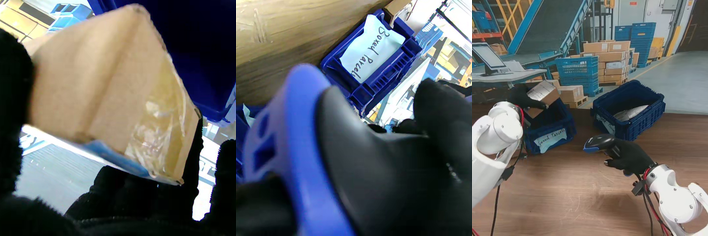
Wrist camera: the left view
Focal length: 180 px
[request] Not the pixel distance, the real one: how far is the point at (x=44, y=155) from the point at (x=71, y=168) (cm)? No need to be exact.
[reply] About 6 centimetres, straight-line.
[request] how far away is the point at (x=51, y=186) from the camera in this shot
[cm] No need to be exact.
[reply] The depth is 34 centimetres.
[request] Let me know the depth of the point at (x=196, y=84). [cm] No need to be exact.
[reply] The depth is 32 centimetres.
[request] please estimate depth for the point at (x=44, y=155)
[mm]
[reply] It's roughly 354 millimetres from the lens.
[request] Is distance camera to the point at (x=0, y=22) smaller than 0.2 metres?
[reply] no
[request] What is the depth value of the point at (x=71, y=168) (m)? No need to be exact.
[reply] Estimated at 0.35 metres.
